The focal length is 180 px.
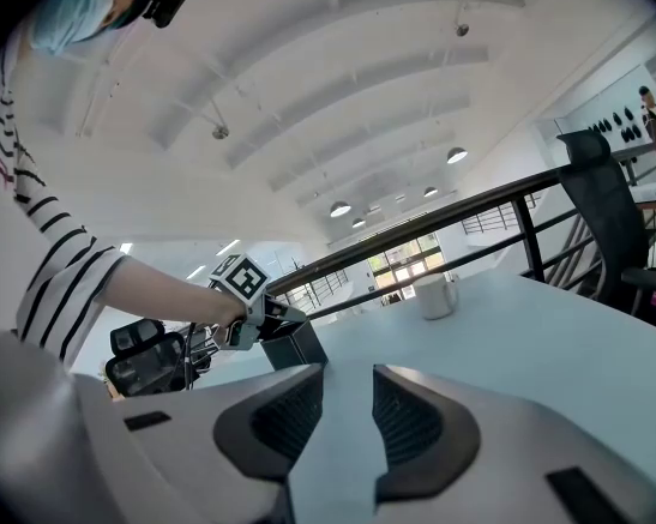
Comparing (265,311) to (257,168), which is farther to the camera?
(257,168)

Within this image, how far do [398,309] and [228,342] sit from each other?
1.669 feet

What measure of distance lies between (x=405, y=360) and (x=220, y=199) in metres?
3.912

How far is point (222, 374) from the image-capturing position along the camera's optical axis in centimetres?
61.4

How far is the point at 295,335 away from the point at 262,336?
7.0cm

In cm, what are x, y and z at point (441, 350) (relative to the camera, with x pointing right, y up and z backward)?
(21.3, -16.6, -27.8)

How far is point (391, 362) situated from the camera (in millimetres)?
318

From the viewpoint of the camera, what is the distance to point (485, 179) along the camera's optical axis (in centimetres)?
403.8

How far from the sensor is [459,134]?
3.988m

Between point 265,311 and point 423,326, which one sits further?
point 423,326

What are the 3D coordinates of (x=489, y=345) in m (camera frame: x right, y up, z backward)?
(0.273, -0.140, -0.219)

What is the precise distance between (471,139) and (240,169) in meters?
6.198

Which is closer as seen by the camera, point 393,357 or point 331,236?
point 393,357

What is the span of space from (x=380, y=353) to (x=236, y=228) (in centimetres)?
371.4

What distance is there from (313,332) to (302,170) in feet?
16.702

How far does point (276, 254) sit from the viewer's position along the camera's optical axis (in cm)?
612.9

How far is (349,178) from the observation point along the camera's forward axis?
18.085 feet

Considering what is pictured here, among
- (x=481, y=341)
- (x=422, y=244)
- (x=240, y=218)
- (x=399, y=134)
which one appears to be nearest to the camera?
(x=481, y=341)

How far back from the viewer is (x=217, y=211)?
3068 mm

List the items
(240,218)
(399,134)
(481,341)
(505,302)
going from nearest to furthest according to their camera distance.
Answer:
(481,341), (505,302), (240,218), (399,134)

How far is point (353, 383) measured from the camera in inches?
12.01

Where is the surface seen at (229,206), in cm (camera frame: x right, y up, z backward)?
(-197.6, 111.6, -338.5)

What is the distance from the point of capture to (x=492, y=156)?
3463 mm
